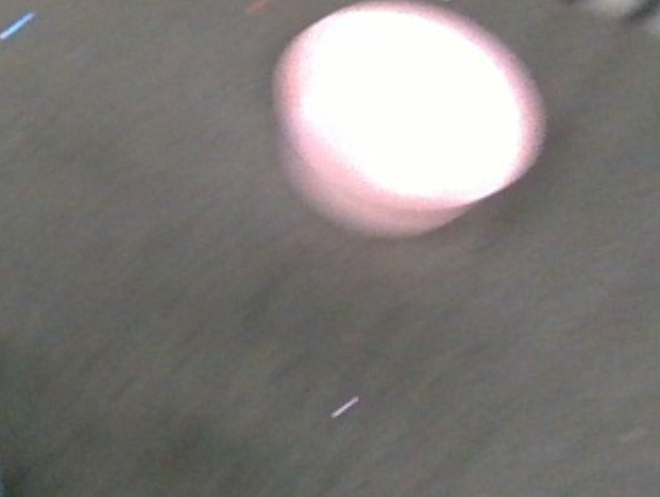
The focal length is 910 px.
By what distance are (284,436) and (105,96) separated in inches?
7.55

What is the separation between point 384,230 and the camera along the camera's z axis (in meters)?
0.428

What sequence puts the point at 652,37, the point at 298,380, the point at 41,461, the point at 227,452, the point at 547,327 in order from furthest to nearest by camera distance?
the point at 652,37 > the point at 547,327 > the point at 298,380 > the point at 227,452 > the point at 41,461

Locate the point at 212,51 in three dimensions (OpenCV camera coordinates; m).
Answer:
(-0.063, -0.106, 0.475)

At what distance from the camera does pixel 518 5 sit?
1.837 ft

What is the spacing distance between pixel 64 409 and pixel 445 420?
15.8cm

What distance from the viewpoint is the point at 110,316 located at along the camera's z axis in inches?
14.90

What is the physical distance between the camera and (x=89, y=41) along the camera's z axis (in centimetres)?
45.8

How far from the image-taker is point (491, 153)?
1.429 feet

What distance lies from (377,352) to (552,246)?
117mm

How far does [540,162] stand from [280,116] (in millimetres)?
145

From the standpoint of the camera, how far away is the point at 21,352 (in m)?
0.360

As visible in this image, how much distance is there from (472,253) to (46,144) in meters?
0.211

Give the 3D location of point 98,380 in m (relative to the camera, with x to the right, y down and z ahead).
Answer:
(-0.094, 0.053, 0.362)

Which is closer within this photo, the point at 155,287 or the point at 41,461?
the point at 41,461

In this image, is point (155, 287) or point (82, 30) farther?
point (82, 30)

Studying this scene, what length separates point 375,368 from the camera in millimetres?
397

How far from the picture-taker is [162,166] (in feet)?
1.399

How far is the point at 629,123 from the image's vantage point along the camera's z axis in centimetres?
52.7

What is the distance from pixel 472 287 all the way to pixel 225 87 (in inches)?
6.31

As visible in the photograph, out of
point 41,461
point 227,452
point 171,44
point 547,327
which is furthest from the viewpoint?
point 171,44

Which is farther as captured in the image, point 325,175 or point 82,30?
point 82,30

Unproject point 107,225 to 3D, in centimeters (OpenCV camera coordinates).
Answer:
(-10.1, -1.0, 40.2)
